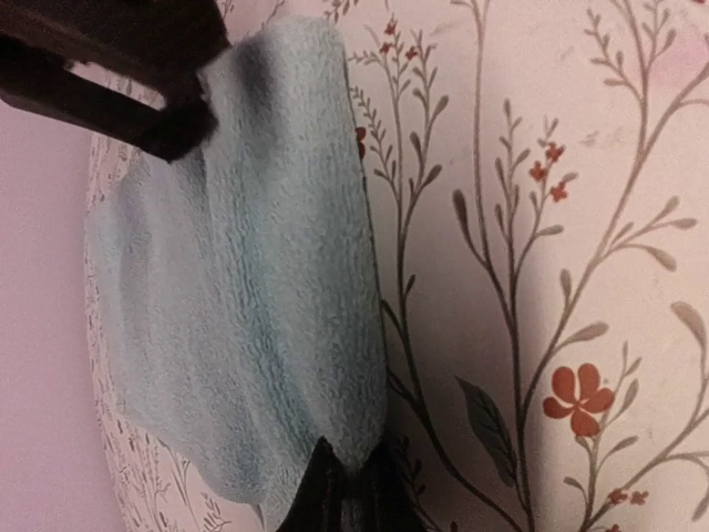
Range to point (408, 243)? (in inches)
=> 3.6 in
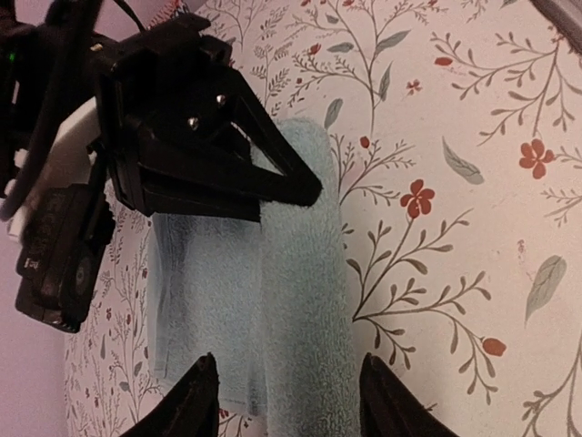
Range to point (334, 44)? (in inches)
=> 8.4 in
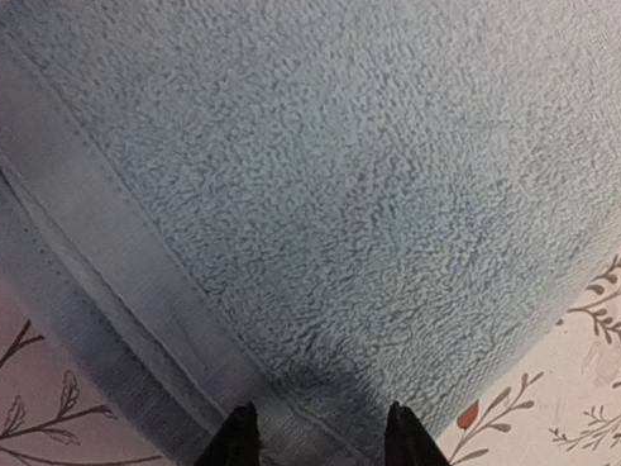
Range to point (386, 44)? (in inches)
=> 3.7 in
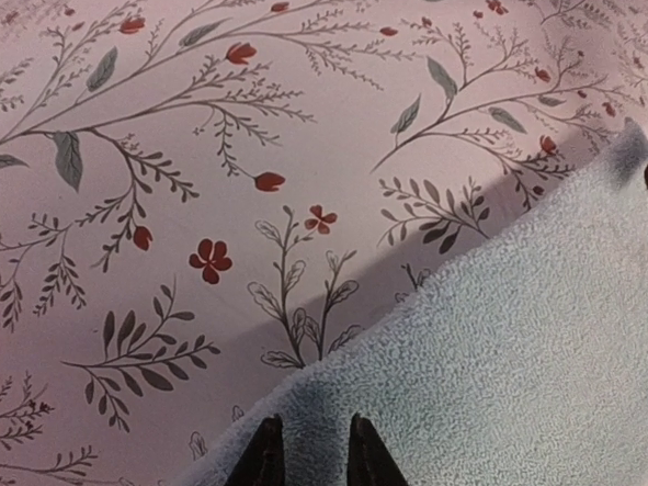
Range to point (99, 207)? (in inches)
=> 5.6 in
